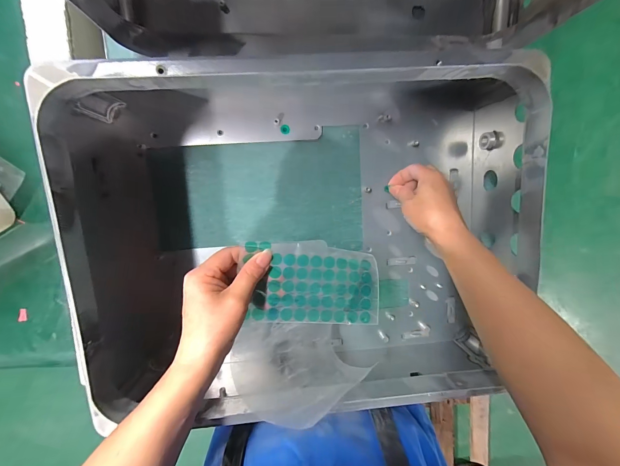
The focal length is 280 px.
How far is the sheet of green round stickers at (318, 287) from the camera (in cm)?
27.1
